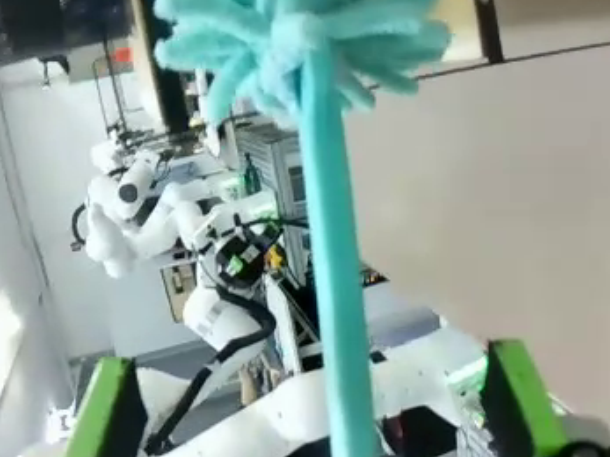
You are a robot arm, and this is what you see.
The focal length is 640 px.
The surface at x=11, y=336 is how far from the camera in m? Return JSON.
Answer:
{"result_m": 4.48}
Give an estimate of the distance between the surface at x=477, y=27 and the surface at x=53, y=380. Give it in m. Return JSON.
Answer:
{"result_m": 5.98}
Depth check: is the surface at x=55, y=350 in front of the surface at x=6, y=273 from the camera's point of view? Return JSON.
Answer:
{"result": false}
